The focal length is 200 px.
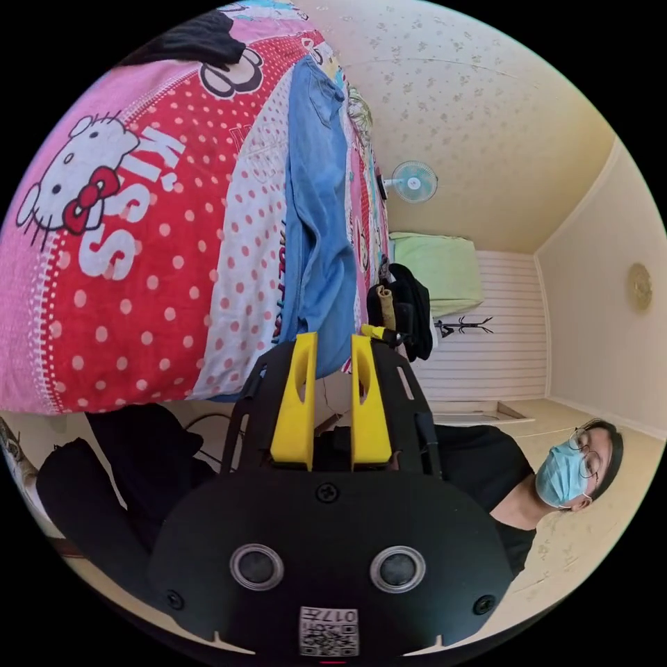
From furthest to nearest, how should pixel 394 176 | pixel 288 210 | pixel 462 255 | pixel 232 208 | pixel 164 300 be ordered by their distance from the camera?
pixel 462 255 > pixel 394 176 > pixel 288 210 > pixel 232 208 > pixel 164 300

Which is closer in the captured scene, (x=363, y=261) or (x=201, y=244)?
(x=201, y=244)

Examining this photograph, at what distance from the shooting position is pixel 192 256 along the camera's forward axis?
105mm

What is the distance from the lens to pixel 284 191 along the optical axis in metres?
0.21

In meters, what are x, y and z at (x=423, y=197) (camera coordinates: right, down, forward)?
(0.739, -1.214, 1.286)

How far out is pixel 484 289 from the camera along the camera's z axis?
7.045 ft

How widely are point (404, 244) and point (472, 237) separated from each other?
945 mm

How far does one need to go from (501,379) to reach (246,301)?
9.900 ft

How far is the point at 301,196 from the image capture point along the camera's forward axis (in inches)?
9.17

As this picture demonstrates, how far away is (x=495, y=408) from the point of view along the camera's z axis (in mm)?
2013

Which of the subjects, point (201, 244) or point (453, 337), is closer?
point (201, 244)

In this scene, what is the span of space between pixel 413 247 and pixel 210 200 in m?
2.71

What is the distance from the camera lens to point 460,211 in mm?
1614

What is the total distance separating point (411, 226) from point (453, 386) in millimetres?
2184

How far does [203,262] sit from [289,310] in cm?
12.2

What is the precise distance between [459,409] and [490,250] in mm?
2276

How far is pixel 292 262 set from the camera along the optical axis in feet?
0.74

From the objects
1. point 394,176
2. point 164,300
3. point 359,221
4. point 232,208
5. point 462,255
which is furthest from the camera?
point 462,255

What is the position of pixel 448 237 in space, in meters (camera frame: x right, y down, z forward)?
(1.472, -1.367, 2.094)

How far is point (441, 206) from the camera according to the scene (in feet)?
5.36

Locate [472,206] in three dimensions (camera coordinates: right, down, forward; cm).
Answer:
(146.1, -144.0, 147.4)

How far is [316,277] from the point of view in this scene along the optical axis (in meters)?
0.28

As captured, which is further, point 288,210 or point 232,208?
point 288,210
